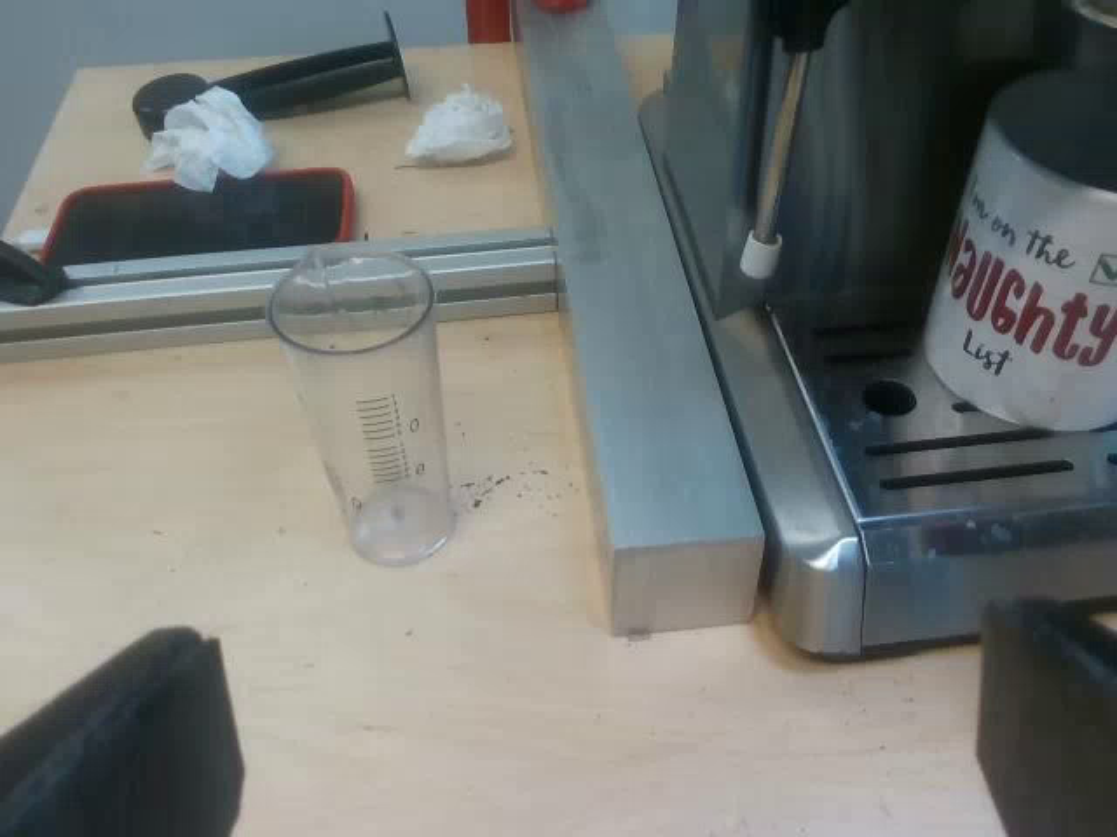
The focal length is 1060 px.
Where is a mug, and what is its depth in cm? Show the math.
Position in the image: (1037, 262)
Opposite edges: (1020, 81), (1020, 424)
Size in the image = 424 - 81 = 343 px
Physical size: about 11.2 cm
Depth = focal length * physical size / size in the image = 1060 * 11.2 / 343 = 34.6 cm
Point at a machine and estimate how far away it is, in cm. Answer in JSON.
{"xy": [822, 558], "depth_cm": 33.5}
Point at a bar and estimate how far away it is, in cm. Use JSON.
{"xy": [637, 351], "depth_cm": 40.4}
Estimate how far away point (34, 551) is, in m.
0.404
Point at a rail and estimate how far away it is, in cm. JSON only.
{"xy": [208, 293], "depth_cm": 46.4}
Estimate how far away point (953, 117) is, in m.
0.364
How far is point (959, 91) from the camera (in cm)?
35.7
